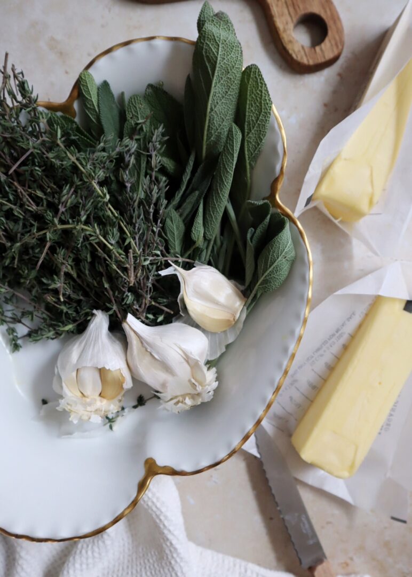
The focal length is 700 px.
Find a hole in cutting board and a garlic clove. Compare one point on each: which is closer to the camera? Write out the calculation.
Hole in cutting board: at (310, 29), depth ≈ 45.3 cm
Garlic clove: at (208, 297), depth ≈ 37.9 cm
Depths: 37.9 < 45.3
Closer: garlic clove
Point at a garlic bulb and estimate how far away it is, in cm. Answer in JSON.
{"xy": [92, 373], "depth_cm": 38.3}
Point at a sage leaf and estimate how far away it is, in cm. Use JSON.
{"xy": [250, 131], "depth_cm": 38.3}
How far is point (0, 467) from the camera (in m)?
0.40
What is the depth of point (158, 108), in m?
0.40
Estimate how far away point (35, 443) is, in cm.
41.2
